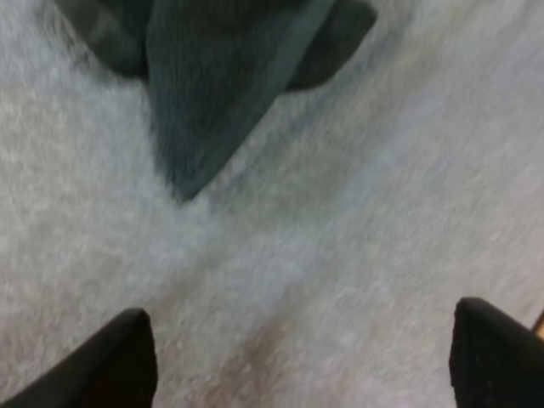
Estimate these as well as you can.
the point at column 357, row 122 ↔ the point at column 314, row 292 distance (centimeters) = 9.2
camera range to the point at column 337, row 48 (centimeters) = 26.7
camera depth of the point at column 401, row 372 (centimeters) = 24.5
the point at column 401, row 372 to the point at column 95, row 257 dist (centimeters) = 15.0
the point at column 95, row 257 range from camera (centimeters) = 23.2
